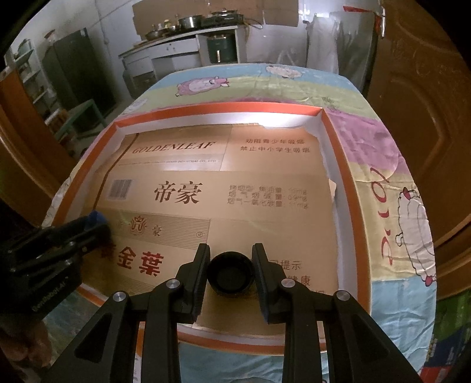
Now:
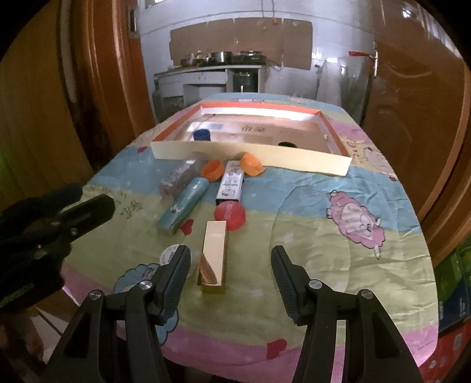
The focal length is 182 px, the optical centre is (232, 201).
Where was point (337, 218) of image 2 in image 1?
out of view
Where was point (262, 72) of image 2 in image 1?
[240, 32]
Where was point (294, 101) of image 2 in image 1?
[277, 74]
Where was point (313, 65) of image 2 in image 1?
[301, 21]
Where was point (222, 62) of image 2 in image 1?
[192, 27]
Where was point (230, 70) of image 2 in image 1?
[202, 35]
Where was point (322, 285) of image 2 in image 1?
on the gripper
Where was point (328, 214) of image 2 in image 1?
out of view
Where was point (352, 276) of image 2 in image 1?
out of view
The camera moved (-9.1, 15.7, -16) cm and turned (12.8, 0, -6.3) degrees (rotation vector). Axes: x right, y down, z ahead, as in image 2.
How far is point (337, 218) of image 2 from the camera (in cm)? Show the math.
Same point in image 1: out of view, so can't triangulate
Depth ≈ 17.3 cm
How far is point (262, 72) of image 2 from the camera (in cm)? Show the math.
Same point in image 1: (240, 32)
Lens distortion: too large to triangulate
Depth ≈ 140.0 cm
